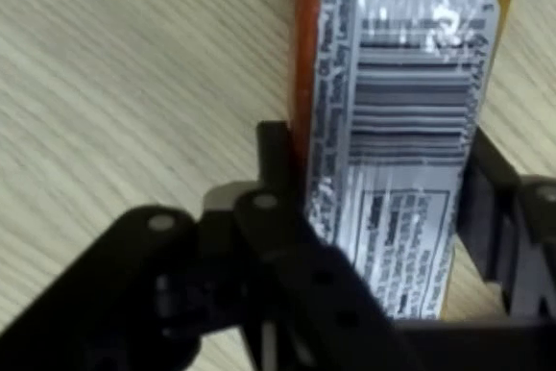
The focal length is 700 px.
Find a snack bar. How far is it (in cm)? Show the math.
Location: (417, 68)
Opposite edges: (294, 112), (478, 114)
Size in the image = √((478 - 294)² + (114 - 112)²) = 184 px
Physical size ≈ 3.7 cm
Depth = focal length × physical size / size in the image = 700 × 3.7 / 184 = 14.1 cm
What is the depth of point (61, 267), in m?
0.235
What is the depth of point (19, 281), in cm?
23.7
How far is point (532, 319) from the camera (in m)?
0.094
